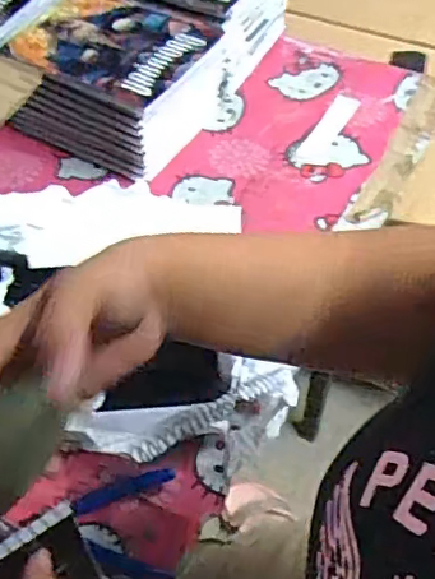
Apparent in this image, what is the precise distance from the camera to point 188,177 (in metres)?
0.772

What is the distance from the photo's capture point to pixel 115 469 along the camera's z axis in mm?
554

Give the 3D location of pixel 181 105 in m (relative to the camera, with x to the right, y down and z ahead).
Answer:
(-0.042, -0.212, 0.819)

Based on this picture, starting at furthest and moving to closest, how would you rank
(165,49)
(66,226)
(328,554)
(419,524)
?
(165,49) → (66,226) → (328,554) → (419,524)

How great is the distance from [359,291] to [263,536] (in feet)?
0.922

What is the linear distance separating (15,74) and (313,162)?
0.417 meters

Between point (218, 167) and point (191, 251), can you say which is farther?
point (218, 167)

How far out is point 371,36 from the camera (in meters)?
1.257

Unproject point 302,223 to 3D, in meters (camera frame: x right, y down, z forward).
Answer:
(0.086, -0.068, 0.743)

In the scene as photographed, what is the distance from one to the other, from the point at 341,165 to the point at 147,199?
236 mm

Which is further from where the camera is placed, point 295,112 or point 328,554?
point 295,112

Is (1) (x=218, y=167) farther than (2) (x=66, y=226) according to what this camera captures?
Yes

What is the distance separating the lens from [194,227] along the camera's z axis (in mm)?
694

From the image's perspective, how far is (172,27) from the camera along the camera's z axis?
2.481ft

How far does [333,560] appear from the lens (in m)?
0.273

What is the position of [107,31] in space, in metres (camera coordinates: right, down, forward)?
(-0.117, -0.274, 0.746)

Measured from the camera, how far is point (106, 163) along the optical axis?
77.7 cm

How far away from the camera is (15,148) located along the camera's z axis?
0.805 meters

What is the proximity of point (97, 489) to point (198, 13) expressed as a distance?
1.697 feet

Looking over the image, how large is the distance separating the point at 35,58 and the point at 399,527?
62.3 cm

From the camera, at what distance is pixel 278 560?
57.3cm

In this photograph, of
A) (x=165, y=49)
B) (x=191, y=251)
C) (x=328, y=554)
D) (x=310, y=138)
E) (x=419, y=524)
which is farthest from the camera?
(x=310, y=138)

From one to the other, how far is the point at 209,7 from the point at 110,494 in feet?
1.744
